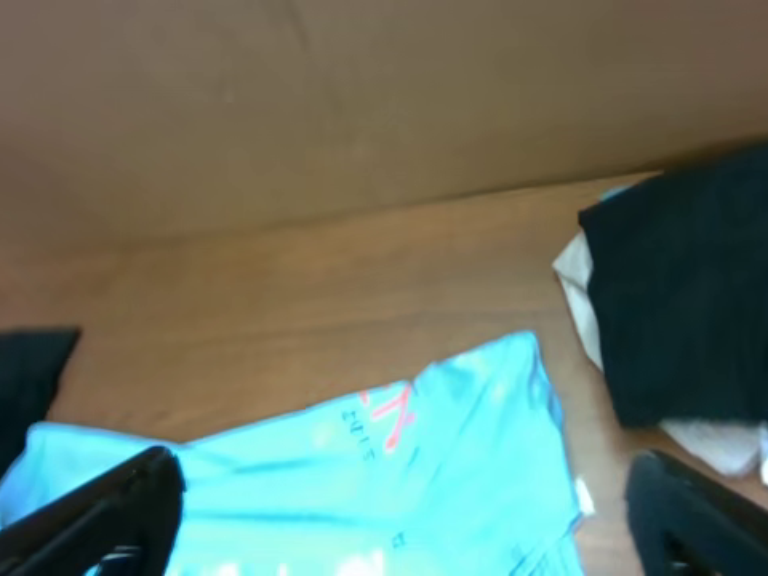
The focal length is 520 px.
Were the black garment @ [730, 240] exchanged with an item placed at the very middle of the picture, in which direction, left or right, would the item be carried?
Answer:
right
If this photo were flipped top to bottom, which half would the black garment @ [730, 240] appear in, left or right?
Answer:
right
